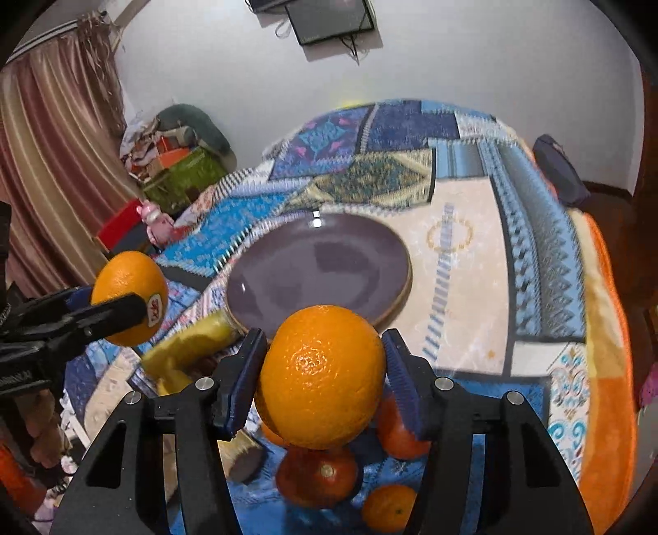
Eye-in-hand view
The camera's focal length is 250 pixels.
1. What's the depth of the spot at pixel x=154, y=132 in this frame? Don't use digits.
Fifty-two inches.
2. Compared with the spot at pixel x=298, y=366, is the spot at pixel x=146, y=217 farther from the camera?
Yep.
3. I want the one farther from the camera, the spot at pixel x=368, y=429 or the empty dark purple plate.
The empty dark purple plate.
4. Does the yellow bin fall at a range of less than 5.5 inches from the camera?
Not in this picture.
